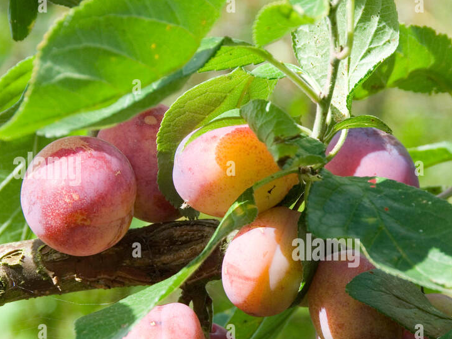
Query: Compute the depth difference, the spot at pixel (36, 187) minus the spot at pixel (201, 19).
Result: 0.058 m
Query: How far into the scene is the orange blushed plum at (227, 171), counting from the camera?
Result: 0.387 m
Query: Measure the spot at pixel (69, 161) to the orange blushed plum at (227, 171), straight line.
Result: 0.063 m
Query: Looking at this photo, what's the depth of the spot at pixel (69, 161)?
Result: 0.403 m
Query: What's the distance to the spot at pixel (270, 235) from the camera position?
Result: 0.383 m
